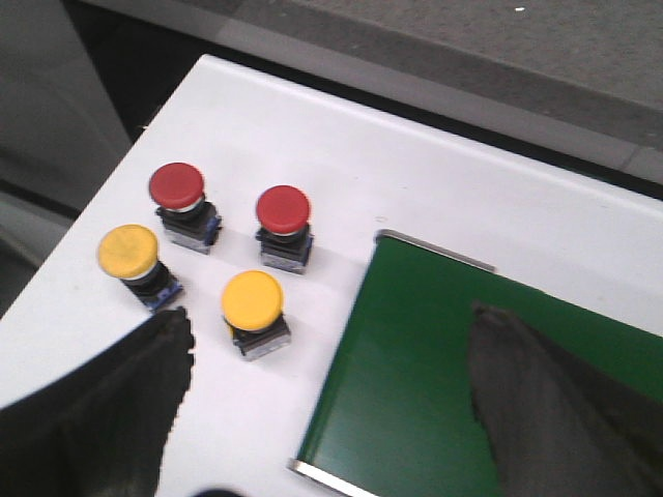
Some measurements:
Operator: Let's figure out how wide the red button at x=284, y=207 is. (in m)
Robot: 0.037 m.
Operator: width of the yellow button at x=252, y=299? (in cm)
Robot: 3.6 cm.
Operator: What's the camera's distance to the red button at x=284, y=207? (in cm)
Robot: 34.6 cm.
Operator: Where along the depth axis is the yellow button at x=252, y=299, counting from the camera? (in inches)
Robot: 12.2 in.
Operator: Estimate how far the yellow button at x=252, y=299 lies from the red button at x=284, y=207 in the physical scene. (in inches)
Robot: 2.7 in.
